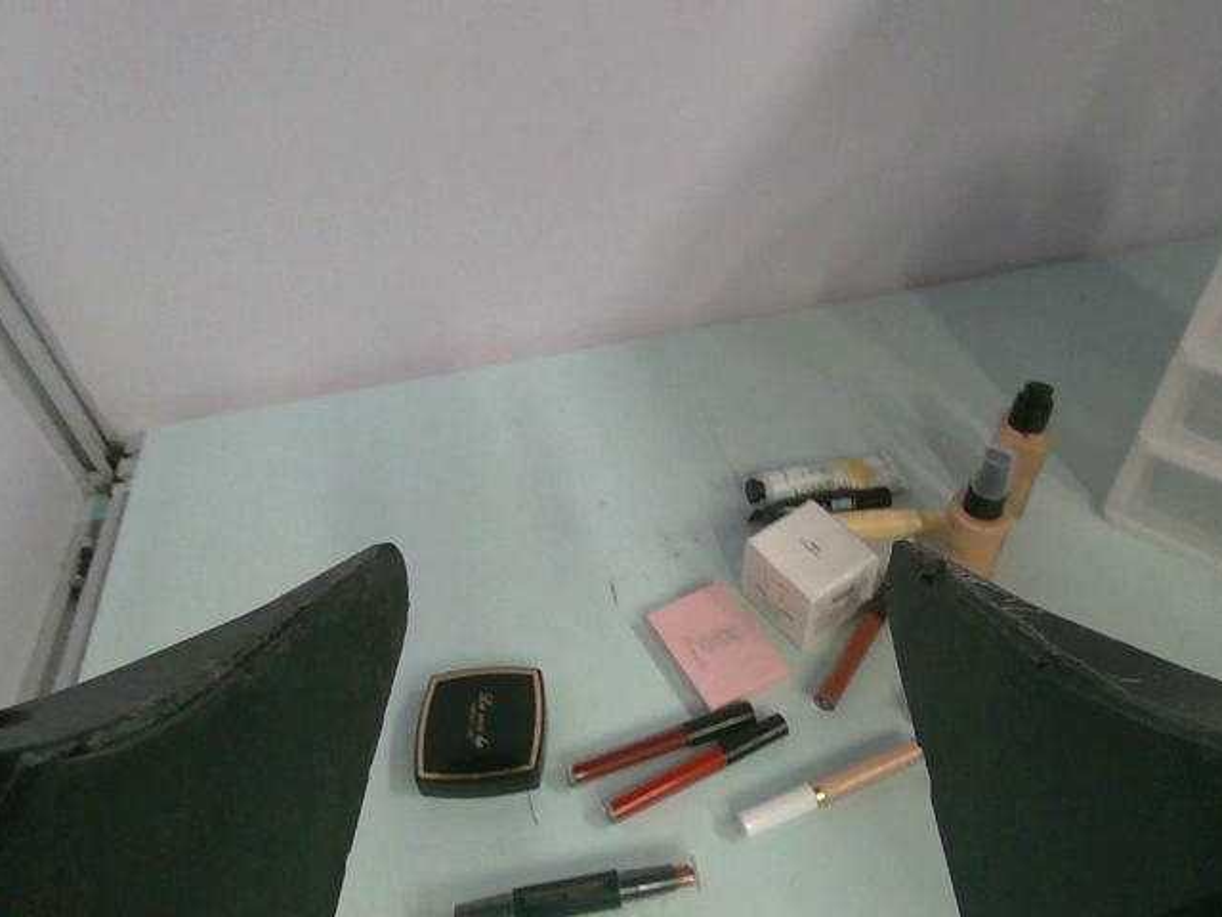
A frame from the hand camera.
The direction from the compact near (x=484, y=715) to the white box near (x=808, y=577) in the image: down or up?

up

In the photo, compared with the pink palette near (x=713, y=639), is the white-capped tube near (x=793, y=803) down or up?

down

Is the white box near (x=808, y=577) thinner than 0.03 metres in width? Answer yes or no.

No

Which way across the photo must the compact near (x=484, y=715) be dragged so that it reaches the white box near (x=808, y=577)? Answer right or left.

right

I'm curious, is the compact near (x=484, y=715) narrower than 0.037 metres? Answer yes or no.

No

